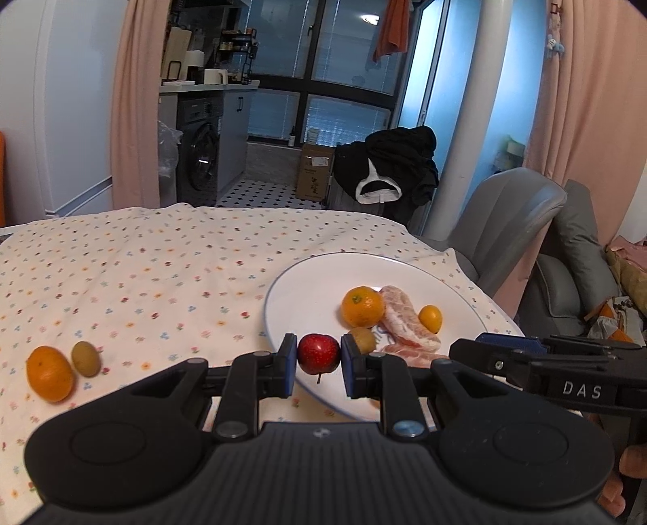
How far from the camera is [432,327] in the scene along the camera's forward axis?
27.9 cm

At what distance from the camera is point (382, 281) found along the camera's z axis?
0.321m

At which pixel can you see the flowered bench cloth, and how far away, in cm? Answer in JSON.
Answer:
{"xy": [142, 275], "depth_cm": 28.7}

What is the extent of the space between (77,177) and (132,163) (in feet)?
0.882

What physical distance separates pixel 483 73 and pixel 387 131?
497mm

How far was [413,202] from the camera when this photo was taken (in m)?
1.127

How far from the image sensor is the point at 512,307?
113.1 cm

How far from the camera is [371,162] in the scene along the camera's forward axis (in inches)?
43.37

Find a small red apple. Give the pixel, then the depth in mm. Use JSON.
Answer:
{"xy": [318, 353], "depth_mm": 134}

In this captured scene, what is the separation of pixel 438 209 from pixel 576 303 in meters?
0.752

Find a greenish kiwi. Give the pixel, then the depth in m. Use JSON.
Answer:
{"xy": [86, 358], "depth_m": 0.170}

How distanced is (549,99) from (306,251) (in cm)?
110.3

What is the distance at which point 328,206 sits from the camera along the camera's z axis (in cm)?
128.2

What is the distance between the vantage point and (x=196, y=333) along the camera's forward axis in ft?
0.793

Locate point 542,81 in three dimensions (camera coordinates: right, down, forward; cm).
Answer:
(84.3, -72.0, 73.6)

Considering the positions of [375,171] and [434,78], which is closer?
[375,171]

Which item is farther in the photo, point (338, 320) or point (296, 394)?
point (338, 320)

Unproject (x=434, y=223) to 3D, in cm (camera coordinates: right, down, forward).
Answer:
(49.7, -20.7, 124.3)

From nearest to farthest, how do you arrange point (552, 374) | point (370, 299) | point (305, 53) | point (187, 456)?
point (187, 456)
point (552, 374)
point (370, 299)
point (305, 53)

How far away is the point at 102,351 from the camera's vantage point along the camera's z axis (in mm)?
198

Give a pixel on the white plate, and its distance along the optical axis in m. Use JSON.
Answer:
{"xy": [283, 291], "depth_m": 0.261}
